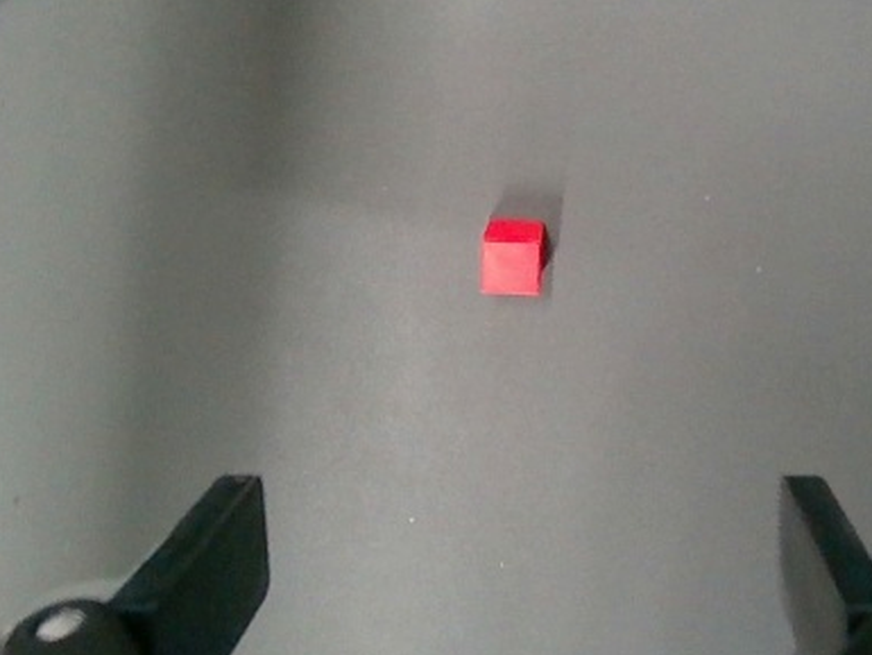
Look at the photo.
The width across the red cube at (515, 243) works out to 4 centimetres.
